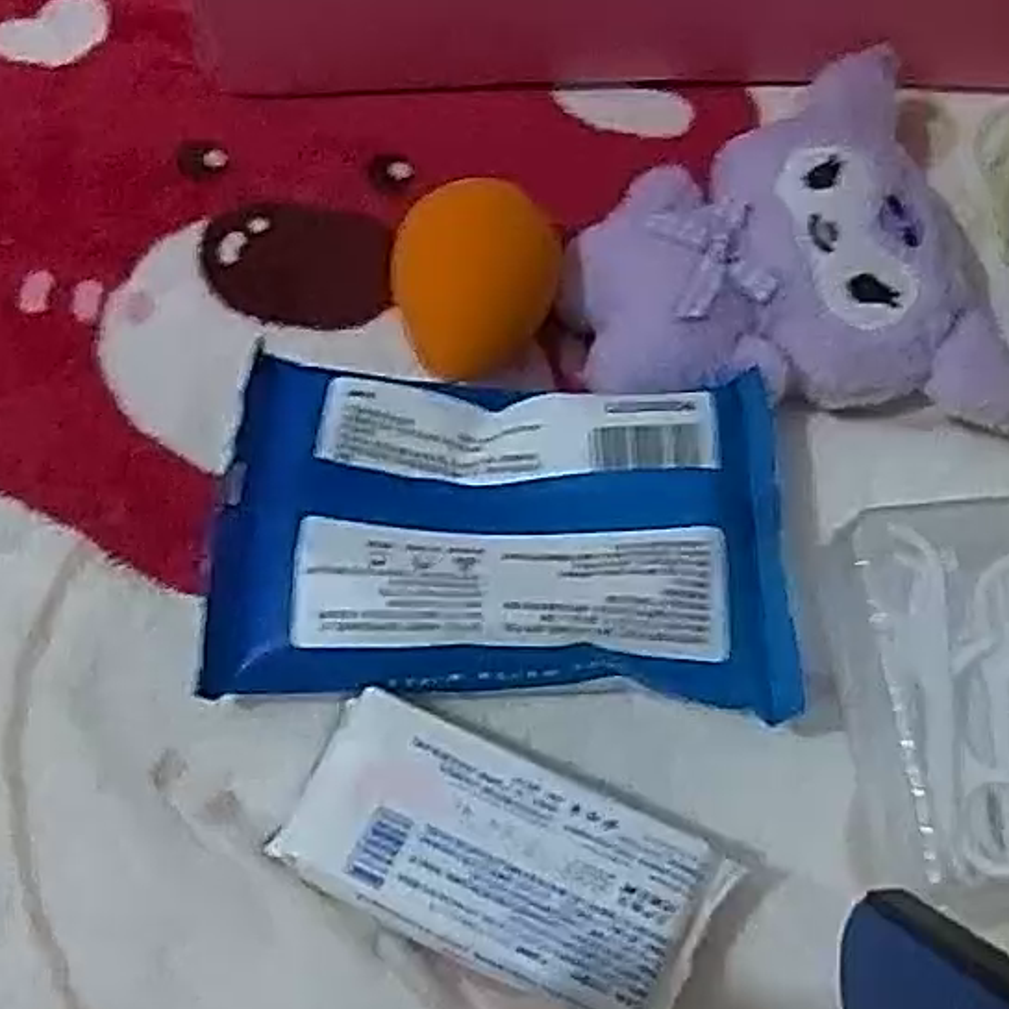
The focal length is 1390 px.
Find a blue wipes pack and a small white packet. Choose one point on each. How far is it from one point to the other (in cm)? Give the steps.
Blue wipes pack: pixel (500, 547), depth ≈ 29.1 cm
Small white packet: pixel (521, 872), depth ≈ 26.6 cm
Difference in the image plane ≈ 6.4 cm
Depth difference = 29.1 − 26.6 = 2.5 cm
Total distance = √(difference in the image plane² + depth difference²) = √(6.4² + 2.5²) = 6.9 cm
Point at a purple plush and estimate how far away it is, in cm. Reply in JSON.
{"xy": [815, 261], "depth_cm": 30.7}
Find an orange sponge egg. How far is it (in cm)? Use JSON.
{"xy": [474, 267], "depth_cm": 31.0}
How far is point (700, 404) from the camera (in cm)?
30.2
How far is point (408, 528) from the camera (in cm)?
29.5
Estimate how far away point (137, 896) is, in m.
0.283
